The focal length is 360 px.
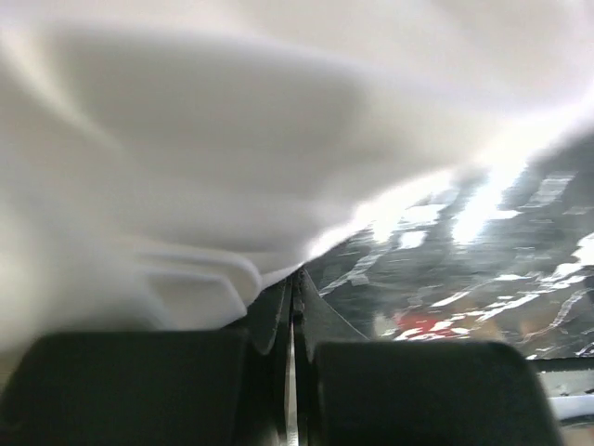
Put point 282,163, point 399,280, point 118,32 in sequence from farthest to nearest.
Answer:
point 399,280, point 282,163, point 118,32

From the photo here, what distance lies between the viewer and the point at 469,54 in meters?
0.080

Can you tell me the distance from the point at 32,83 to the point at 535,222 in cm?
16.1

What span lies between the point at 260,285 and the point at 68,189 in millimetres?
70

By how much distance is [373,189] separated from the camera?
114 millimetres

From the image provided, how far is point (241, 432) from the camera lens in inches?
1.55

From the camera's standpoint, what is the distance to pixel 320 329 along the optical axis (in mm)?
82

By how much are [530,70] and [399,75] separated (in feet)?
0.103

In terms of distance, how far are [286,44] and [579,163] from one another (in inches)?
3.90

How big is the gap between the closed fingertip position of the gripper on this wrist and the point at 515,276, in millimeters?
109

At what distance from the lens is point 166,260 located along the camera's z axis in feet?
0.418

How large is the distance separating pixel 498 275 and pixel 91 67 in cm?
17.7

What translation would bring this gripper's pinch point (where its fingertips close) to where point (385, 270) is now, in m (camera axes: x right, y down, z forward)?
(0.040, 0.000, 0.008)

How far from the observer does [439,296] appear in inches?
7.25

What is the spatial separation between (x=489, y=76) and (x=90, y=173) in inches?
4.15

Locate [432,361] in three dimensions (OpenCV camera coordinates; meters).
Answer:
(0.012, 0.012, 0.032)

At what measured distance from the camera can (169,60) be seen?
77 mm

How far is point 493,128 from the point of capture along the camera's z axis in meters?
0.098

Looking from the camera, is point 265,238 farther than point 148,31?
Yes

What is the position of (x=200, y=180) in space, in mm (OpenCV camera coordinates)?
(-28, -13, 103)

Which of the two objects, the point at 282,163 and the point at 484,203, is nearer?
the point at 282,163

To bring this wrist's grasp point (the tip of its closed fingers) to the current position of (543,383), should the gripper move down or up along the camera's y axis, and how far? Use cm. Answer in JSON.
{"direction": "down", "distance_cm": 14.4}

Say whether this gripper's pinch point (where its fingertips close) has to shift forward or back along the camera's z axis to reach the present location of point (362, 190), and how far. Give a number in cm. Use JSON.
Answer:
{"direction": "back", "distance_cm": 3.6}

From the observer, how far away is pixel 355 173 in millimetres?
107

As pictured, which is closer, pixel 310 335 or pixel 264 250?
pixel 310 335

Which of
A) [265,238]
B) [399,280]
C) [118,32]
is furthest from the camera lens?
[399,280]

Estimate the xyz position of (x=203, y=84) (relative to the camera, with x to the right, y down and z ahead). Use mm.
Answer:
(-21, -32, 82)
